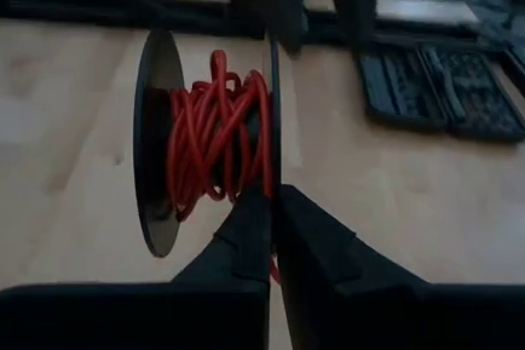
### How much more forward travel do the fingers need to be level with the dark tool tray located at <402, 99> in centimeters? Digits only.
34.6

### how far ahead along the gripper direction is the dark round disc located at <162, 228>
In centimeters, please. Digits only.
1.3

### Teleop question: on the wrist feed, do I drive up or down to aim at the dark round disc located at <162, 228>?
down

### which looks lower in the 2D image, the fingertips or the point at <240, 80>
The fingertips

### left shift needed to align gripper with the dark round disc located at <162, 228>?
Yep

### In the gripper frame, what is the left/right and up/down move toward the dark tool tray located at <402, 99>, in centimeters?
right by 18.3 and down by 6.8

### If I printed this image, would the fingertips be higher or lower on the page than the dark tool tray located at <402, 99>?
Lower

